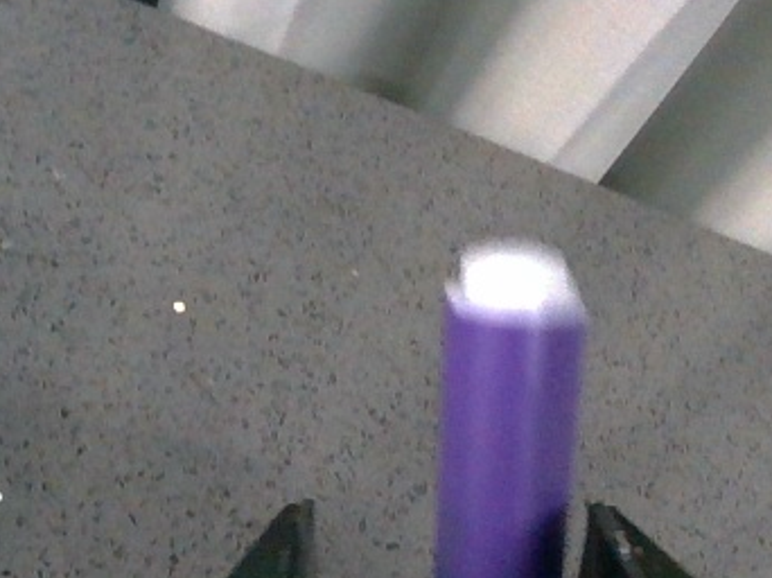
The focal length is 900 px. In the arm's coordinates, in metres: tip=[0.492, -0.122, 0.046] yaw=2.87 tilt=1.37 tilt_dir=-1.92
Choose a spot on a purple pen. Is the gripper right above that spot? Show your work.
Purple pen: pixel (518, 323)
Where the gripper would land: (437, 539)
Error right in the image ≈ -0.004 m
Error up in the image ≈ 0.005 m
Image right, in the arm's axes = (cos(yaw), sin(yaw)) = (cos(2.87), sin(2.87)) = (-0.963, 0.268)
Image up, in the arm's axes = (-sin(yaw), cos(yaw)) = (-0.268, -0.963)
Move = error right × image right + error up × image up = -0.004 × (-0.963, 0.268) + 0.005 × (-0.268, -0.963) = (0.003, -0.006) m
Target = tip + move = (0.492, -0.122) + (0.003, -0.006) = (0.495, -0.128) m
Distance to move = √(0.003² + (-0.006)²) = 0.007 m
Lined up (within 0.02 m)? 0.007 < 0.02, so yes
